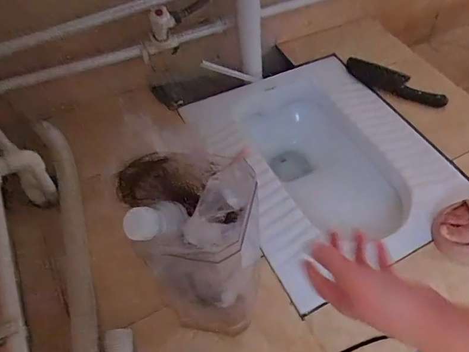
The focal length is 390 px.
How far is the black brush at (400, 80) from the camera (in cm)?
91.8
